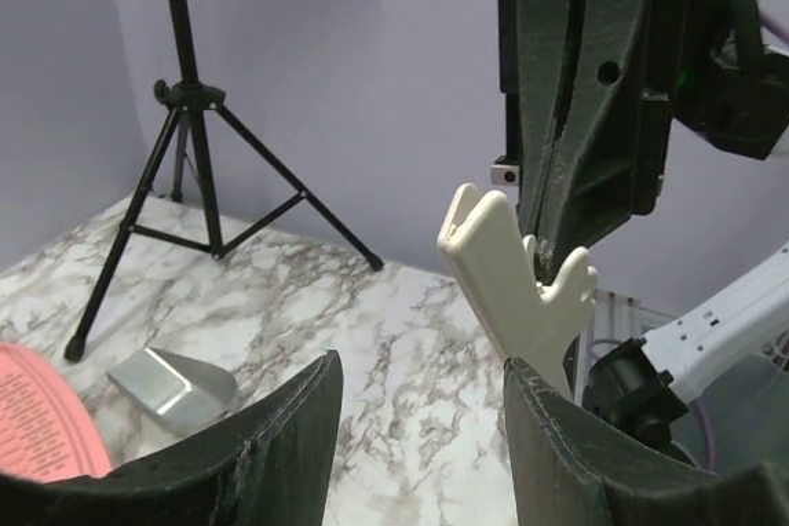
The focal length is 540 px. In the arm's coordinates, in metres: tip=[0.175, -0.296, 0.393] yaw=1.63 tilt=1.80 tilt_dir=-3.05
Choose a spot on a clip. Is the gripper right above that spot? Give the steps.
Clip: at (517, 291)
Going straight down, the gripper lands at: (421, 371)
Offset right in the image ≈ 0.023 m
Offset up in the image ≈ 0.010 m
Image right, in the arm's axes = (cos(yaw), sin(yaw)) = (cos(1.63), sin(1.63)) = (-0.059, 0.998)
Image up, in the arm's axes = (-sin(yaw), cos(yaw)) = (-0.998, -0.059)
Move = offset right * image right + offset up * image up = 0.023 * (-0.059, 0.998) + 0.010 * (-0.998, -0.059) = (-0.011, 0.022) m
Target = tip + move = (0.175, -0.296) + (-0.011, 0.022) = (0.164, -0.274) m
Length of the move = sqrt((-0.011)^2 + 0.022^2) = 0.025 m
Lined up (within 0.02 m)? 0.025 >= 0.02, so no
